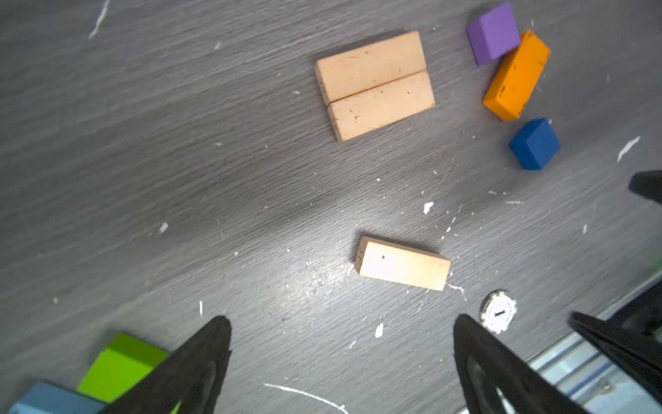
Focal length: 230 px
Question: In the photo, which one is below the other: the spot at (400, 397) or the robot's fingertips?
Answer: the spot at (400, 397)

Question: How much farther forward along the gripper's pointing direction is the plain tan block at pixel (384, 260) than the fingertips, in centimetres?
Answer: 7.4 cm

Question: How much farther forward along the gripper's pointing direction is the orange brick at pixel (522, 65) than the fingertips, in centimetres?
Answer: 14.2 cm

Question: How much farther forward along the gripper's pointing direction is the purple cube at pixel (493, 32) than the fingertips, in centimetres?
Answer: 14.2 cm

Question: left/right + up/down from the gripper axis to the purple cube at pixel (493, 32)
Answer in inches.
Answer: right by 4.6 in and up by 4.5 in

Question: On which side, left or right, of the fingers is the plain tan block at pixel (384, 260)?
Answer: right

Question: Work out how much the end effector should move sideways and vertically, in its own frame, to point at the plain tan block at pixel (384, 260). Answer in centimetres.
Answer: right by 3.7 cm and down by 3.0 cm

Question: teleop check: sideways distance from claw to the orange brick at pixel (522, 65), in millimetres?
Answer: right by 147 mm

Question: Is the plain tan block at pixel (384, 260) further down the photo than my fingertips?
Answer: no

